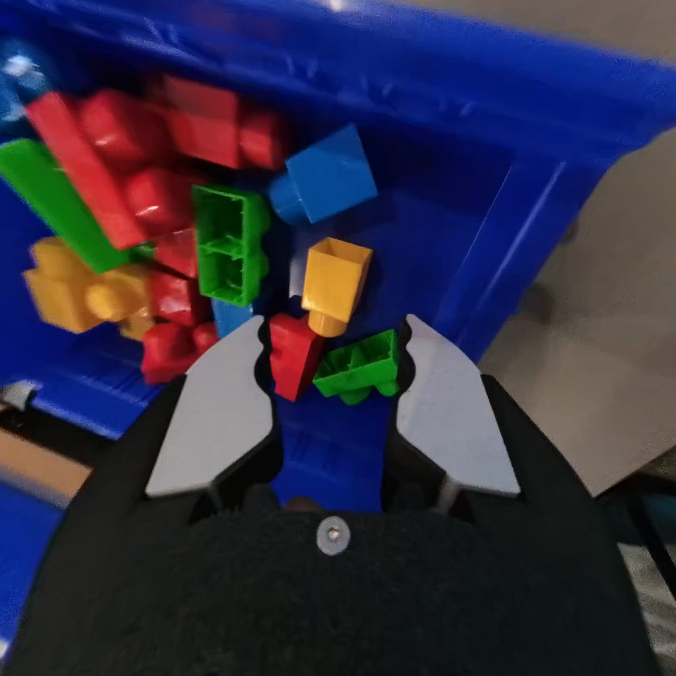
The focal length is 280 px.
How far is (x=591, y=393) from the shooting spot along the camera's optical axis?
0.192 metres

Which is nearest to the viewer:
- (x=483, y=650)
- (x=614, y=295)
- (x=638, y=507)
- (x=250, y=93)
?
(x=483, y=650)

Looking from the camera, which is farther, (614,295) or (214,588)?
(614,295)

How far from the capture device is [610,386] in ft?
0.612

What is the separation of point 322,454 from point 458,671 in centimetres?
17.2

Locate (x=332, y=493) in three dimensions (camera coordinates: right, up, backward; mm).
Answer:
(-3, -101, -184)

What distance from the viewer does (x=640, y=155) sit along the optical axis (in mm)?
128

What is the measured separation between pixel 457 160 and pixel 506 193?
30 millimetres

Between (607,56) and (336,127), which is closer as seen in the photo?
(607,56)

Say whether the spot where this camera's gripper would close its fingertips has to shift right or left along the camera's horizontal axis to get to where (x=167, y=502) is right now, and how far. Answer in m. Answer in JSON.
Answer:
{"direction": "left", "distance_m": 0.034}

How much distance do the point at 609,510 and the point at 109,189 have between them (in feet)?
5.722

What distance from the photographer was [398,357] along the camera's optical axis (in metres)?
0.190

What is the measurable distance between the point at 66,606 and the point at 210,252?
16.1 centimetres

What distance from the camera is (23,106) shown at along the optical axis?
0.127m

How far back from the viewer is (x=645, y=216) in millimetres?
139

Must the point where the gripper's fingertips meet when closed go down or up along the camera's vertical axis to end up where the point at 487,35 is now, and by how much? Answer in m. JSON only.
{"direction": "up", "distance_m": 0.049}

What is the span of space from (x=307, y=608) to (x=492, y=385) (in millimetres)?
73

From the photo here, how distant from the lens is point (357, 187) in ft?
0.443

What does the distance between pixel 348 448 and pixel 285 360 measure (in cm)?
7.9

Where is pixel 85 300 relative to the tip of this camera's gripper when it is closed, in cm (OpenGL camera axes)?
(-17.3, 1.6, -5.2)

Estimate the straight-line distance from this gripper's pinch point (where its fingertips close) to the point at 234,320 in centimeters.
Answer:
9.0

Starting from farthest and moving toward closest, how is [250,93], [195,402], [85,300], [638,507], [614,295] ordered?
[638,507], [85,300], [614,295], [250,93], [195,402]

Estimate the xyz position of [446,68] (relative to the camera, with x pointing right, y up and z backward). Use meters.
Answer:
(0.025, 0.062, -0.065)

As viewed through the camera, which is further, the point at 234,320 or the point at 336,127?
the point at 234,320

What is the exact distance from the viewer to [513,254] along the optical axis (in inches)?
4.66

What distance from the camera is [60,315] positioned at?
0.196 metres

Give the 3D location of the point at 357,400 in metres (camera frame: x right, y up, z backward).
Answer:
(0.015, -0.047, -0.214)
